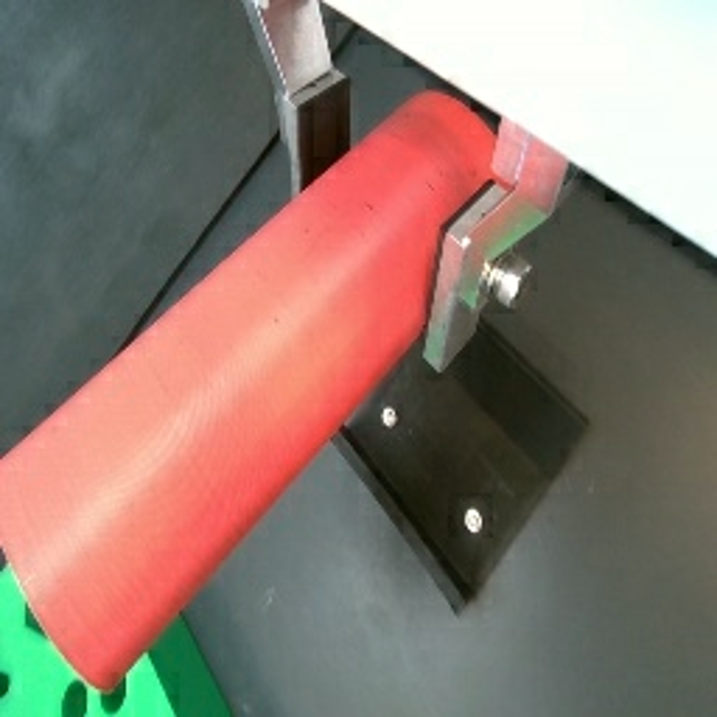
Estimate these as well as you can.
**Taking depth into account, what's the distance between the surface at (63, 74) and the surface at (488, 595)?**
438 millimeters.

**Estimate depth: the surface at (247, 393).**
112 millimeters.

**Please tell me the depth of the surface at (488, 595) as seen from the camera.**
271 millimeters.

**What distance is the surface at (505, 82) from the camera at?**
73 millimeters.

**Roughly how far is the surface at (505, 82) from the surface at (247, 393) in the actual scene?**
77 millimeters.

